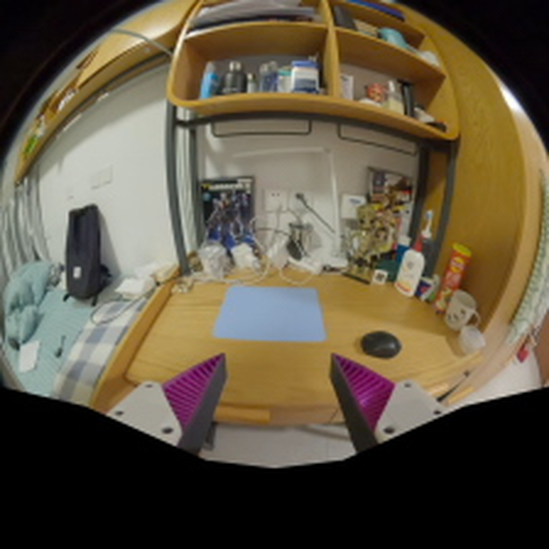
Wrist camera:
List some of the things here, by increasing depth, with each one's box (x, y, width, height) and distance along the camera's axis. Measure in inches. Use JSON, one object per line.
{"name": "black computer mouse", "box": [360, 331, 42, 27], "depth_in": 15.9}
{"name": "red chip can", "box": [434, 243, 37, 71], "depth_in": 18.9}
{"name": "blue mouse pad", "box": [213, 287, 113, 56], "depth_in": 21.7}
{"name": "white glue bottle", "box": [395, 233, 29, 64], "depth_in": 22.2}
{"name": "robot figurine", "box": [343, 191, 54, 93], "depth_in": 28.9}
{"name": "robot figurine", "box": [206, 194, 42, 56], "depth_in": 29.3}

